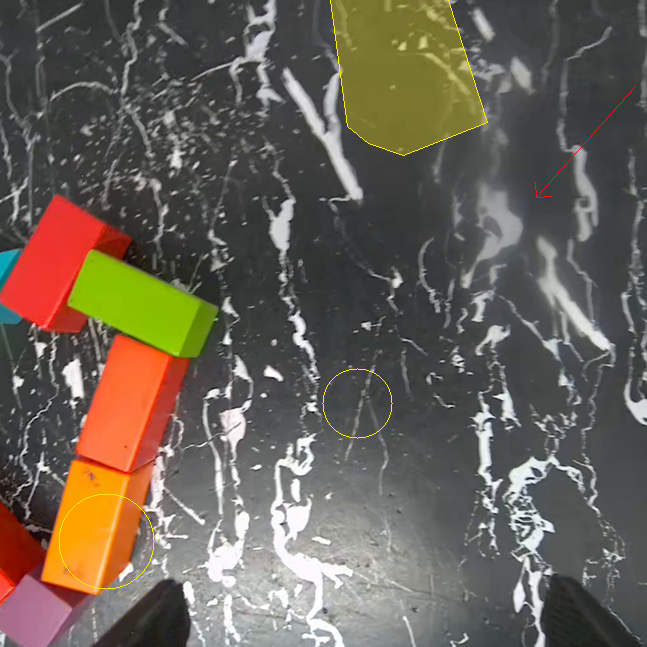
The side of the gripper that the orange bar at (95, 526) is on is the left.
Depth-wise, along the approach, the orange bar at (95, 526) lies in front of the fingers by 9.5 cm.
